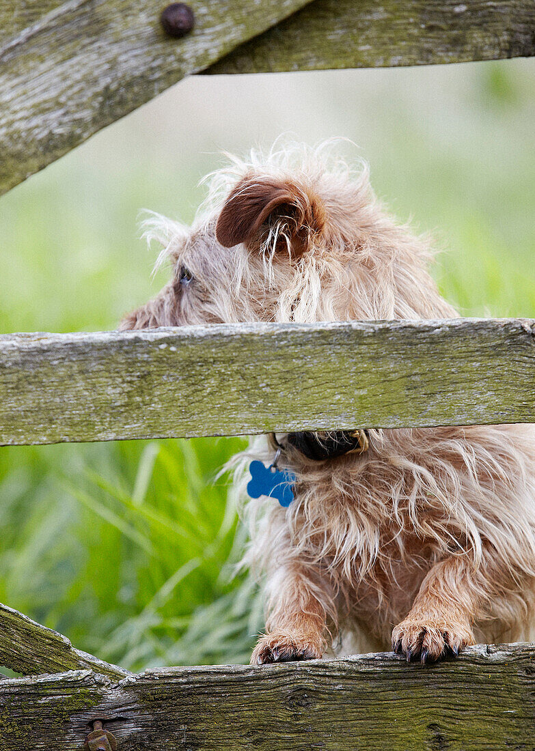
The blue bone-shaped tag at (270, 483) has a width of 22 millimetres.
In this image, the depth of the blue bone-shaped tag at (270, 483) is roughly 716 millimetres.
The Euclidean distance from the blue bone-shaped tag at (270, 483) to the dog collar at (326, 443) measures 59 millimetres.
